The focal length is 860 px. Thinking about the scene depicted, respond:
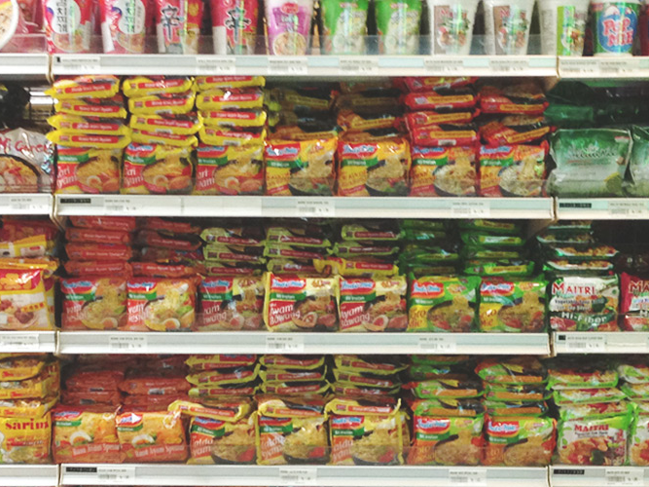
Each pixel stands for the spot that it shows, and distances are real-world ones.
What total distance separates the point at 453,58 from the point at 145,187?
78 centimetres

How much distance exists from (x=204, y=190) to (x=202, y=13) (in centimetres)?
42

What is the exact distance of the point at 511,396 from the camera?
2.28 m

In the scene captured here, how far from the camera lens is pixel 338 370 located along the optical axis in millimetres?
2335

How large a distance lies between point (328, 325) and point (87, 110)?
0.79m

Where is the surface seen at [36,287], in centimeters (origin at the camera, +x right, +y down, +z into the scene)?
(-70, 11, 203)

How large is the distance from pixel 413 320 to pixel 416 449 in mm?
330

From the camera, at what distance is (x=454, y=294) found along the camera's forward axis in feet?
7.15

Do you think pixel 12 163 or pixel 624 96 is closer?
pixel 12 163

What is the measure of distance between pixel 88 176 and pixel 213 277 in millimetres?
426

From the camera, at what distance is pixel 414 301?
7.16 feet

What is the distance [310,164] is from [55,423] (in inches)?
36.2

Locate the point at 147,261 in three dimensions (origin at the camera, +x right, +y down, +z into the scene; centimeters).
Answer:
(-47, 5, 225)

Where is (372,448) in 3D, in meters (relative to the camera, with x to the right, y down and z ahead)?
(0.12, 0.52, 2.20)

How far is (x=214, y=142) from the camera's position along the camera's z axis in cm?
203

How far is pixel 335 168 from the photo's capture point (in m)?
2.13

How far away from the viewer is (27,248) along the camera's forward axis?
2.12 meters

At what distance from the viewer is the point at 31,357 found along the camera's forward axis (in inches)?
85.2

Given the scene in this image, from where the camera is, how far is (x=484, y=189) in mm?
2136
